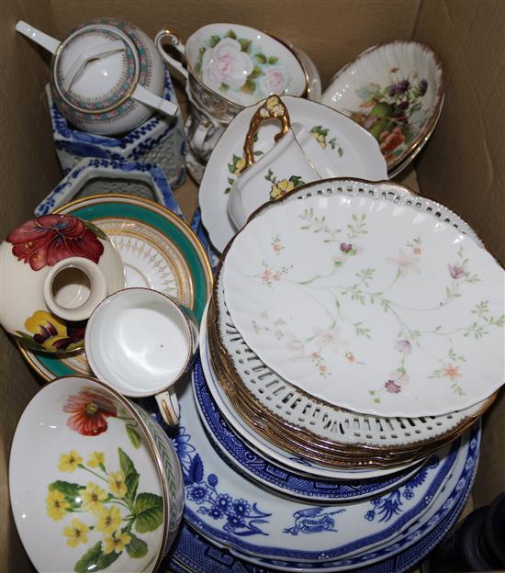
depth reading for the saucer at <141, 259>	882 mm
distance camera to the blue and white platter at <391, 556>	802 mm
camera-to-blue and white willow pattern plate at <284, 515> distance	793 mm
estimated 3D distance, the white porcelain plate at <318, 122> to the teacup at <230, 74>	119 mm
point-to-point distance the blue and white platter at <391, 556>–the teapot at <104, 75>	468 mm
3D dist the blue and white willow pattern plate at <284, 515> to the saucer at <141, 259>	256 mm
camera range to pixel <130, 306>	816 mm
